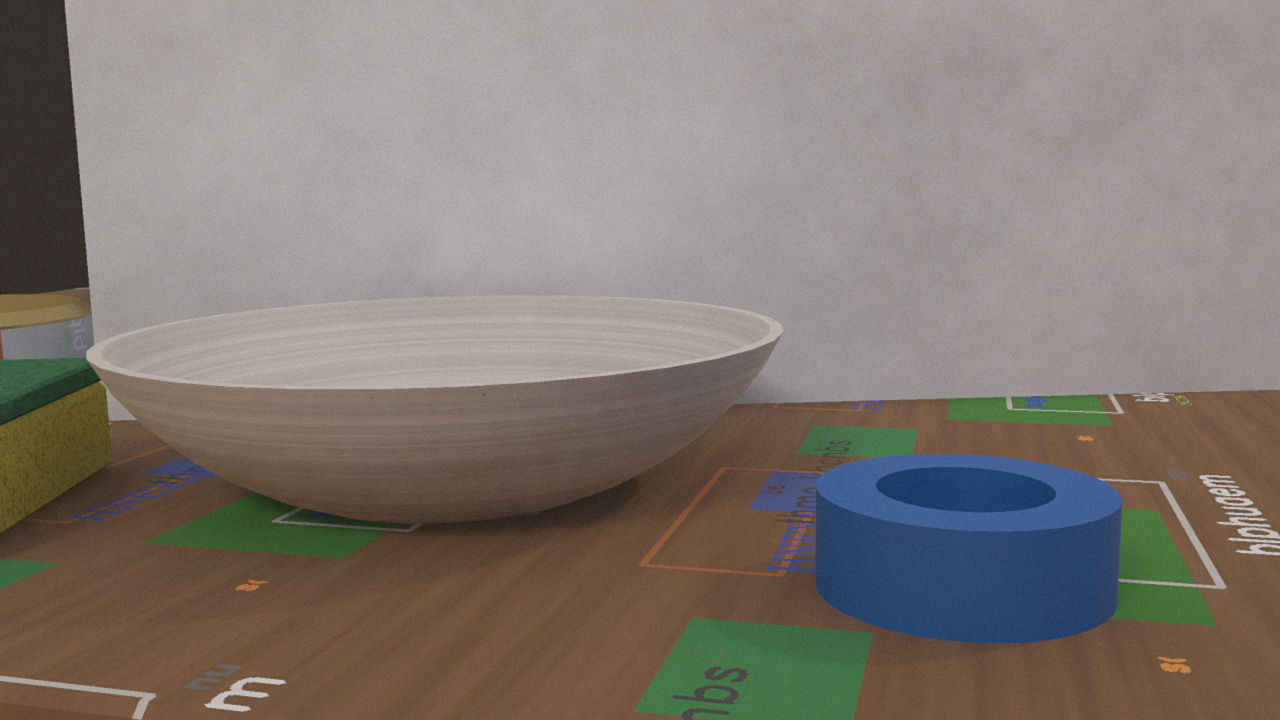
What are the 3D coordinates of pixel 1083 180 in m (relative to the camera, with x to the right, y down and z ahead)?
(0.146, -0.059, 0.398)

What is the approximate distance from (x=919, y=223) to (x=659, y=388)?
18.6cm

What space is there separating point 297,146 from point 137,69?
0.176ft

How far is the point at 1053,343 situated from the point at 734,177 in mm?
122

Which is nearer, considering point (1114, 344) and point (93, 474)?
point (93, 474)

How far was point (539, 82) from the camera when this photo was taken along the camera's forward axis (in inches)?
15.10

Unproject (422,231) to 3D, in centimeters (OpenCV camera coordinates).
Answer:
(-7.0, -4.1, 38.9)

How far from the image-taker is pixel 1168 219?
1.317ft

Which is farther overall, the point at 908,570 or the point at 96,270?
the point at 96,270

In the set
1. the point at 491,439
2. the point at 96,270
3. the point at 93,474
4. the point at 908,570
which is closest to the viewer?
the point at 908,570

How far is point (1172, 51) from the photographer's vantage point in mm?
393

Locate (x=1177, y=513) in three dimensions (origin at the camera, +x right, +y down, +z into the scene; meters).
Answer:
(0.120, 0.034, 0.270)

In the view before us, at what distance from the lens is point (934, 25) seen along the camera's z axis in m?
0.388

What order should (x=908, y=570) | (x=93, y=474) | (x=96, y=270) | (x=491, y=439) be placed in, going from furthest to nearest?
1. (x=96, y=270)
2. (x=93, y=474)
3. (x=491, y=439)
4. (x=908, y=570)

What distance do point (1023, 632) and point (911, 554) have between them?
22mm

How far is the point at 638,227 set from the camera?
0.392m

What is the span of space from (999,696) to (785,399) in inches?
9.00

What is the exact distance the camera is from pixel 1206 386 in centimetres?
41.1

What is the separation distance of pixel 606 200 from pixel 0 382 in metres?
0.184

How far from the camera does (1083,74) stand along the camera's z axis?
1.288 feet

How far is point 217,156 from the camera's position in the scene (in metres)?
0.381

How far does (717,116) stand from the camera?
38.8 cm
